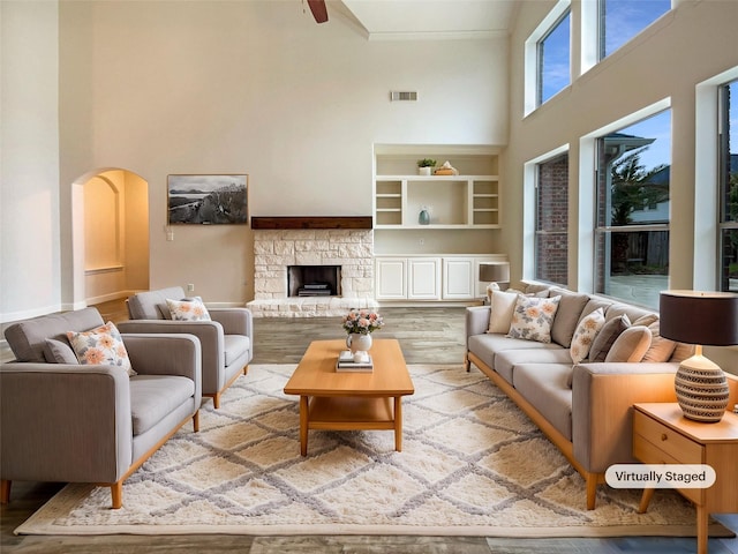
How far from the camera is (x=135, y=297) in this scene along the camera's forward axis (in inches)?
150

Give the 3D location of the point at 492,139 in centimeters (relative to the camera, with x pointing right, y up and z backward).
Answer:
(217, 242, -844)

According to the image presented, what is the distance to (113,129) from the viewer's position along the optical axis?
27.6ft

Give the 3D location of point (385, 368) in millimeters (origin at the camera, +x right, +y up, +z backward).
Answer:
(112, -614, -3223)

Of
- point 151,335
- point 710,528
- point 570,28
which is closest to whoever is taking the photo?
point 710,528

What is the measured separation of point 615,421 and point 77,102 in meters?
9.50

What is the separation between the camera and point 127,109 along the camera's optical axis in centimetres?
840

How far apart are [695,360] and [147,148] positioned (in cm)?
867

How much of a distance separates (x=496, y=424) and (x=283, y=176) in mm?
6342

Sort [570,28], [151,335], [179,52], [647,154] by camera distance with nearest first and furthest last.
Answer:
[151,335] → [647,154] → [570,28] → [179,52]

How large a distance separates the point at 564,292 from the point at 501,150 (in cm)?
521

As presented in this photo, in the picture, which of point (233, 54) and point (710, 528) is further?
point (233, 54)

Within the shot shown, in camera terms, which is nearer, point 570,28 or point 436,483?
point 436,483

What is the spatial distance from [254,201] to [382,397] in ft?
20.4

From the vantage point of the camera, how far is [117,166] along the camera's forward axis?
8.48 m

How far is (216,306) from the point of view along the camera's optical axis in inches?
338

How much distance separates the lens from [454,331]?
6.54m

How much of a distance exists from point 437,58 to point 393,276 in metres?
3.89

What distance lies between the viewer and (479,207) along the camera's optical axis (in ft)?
29.9

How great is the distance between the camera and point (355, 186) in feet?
27.8

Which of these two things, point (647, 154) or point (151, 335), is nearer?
point (151, 335)

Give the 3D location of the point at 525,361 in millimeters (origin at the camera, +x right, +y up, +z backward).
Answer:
(1092, -592, -3365)

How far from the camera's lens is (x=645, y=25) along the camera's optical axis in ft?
14.7
